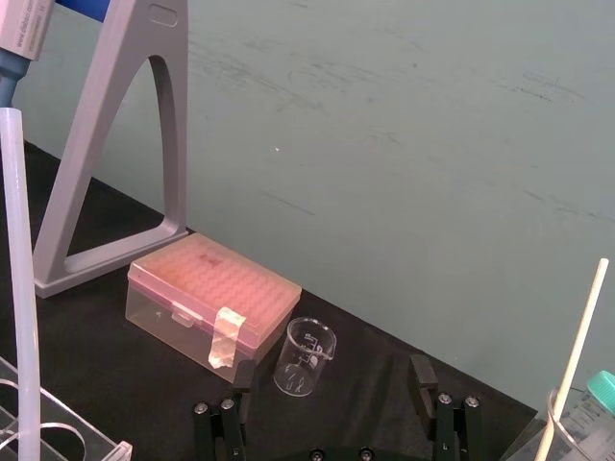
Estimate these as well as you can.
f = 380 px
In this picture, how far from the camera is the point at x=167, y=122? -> The point at x=167, y=122 appears at a camera distance of 33.8 centimeters.
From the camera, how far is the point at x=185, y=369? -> The estimated depth of the point at x=185, y=369 from the camera is 28.0 centimeters.
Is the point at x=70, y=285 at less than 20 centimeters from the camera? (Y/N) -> N
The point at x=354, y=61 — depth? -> Seen from the camera, the point at x=354, y=61 lies at a depth of 59.2 centimeters.
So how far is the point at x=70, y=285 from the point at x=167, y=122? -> The distance from the point at x=70, y=285 to the point at x=167, y=122 is 16.2 centimeters.
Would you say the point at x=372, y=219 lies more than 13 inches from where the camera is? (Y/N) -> Y
